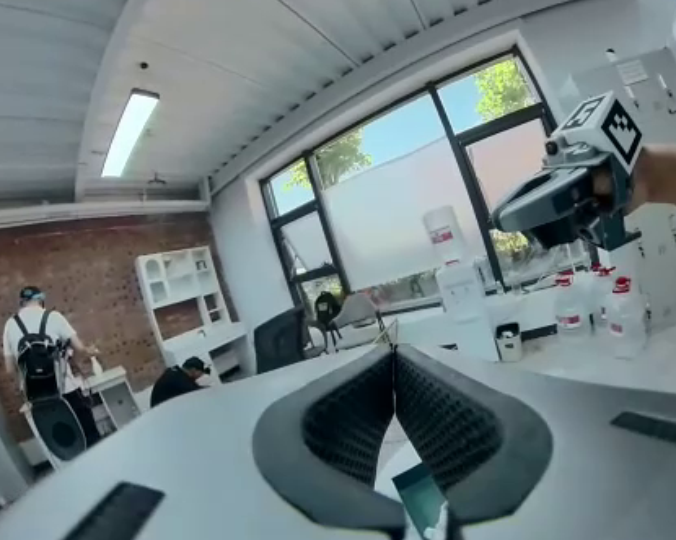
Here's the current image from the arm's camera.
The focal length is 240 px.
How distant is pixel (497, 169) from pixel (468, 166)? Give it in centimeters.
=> About 35.0cm.
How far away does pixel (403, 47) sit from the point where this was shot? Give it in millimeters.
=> Roughly 2020mm from the viewpoint.
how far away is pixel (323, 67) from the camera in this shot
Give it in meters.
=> Estimated at 2.317m.
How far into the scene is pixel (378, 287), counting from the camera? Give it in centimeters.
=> Its depth is about 349.6cm.
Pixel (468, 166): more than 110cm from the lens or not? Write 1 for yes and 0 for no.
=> 1
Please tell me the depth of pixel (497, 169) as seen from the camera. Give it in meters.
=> That's 2.249m.
